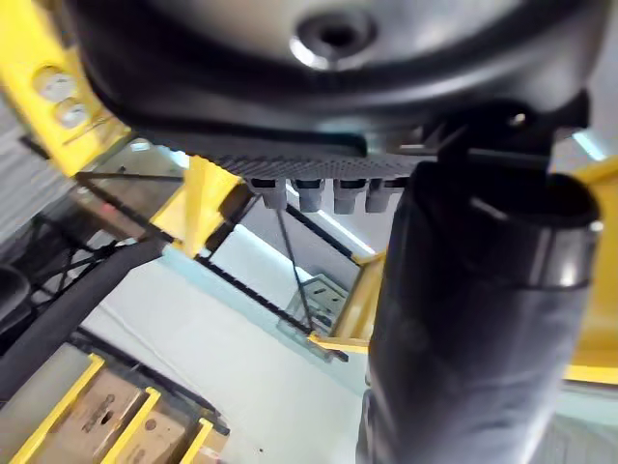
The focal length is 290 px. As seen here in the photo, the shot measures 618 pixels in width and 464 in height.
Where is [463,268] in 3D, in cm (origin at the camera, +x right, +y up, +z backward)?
(2.2, -0.3, -4.6)

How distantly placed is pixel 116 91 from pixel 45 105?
3.664 feet

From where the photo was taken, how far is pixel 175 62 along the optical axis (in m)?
0.045

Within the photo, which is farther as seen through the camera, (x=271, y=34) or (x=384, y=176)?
(x=384, y=176)

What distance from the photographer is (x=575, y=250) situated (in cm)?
4.2

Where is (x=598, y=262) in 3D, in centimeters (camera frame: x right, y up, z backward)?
(26.0, -1.3, -27.4)

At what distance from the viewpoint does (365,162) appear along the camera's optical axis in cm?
6.8

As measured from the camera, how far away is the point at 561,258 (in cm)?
4.2

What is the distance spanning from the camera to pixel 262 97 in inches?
1.90

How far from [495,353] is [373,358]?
0.030 meters

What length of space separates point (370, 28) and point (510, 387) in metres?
0.061

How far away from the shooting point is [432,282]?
0.051 metres

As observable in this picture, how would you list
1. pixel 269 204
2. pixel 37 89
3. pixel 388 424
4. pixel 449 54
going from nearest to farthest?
pixel 449 54
pixel 388 424
pixel 269 204
pixel 37 89

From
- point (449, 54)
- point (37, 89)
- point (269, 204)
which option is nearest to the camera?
point (449, 54)

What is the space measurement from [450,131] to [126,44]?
0.054m

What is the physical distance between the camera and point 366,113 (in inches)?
1.89

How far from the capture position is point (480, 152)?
1.94 inches

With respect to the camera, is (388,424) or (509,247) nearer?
(509,247)

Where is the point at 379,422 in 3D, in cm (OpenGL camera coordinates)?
(1.4, -4.1, -6.9)

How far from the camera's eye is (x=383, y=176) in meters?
0.085

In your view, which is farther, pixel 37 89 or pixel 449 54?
pixel 37 89

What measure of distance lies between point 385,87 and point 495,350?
4.6cm

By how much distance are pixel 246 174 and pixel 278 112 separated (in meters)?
0.045
